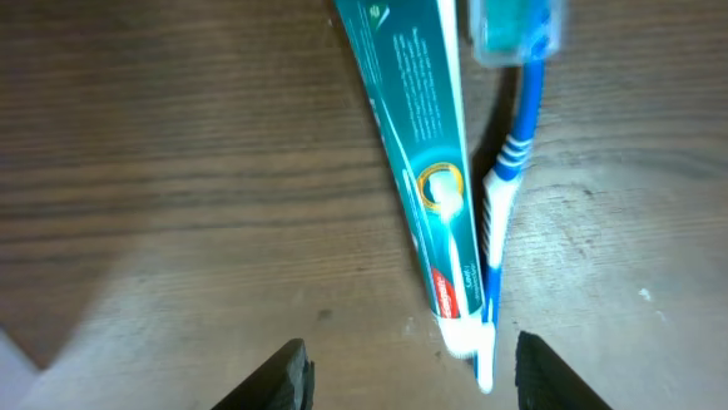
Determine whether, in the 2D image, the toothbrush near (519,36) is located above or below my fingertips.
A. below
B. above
B.
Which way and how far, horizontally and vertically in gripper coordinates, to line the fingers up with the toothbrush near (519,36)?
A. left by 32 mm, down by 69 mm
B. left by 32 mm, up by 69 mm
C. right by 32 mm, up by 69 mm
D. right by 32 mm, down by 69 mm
C.
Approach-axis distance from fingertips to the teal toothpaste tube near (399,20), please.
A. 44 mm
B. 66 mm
A.
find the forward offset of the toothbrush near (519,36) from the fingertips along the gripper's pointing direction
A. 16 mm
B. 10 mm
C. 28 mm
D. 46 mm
D.
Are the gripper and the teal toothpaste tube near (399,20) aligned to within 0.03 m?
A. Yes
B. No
B.
